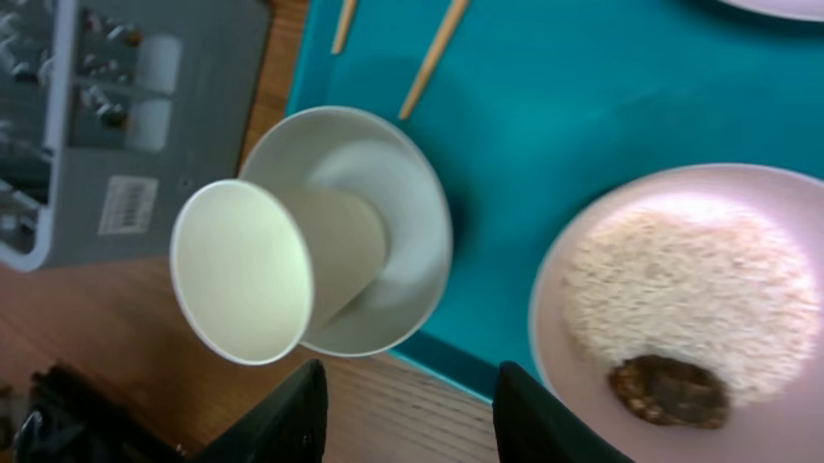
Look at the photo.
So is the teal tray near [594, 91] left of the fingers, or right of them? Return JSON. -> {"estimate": "right"}
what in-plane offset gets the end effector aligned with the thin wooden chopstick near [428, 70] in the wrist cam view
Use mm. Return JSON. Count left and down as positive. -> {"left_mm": -9, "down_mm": -57}
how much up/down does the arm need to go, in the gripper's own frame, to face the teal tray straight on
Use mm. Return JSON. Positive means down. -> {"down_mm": -49}
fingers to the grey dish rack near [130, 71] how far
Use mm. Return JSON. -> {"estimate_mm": 189}
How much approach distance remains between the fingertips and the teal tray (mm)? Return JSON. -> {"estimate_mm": 129}
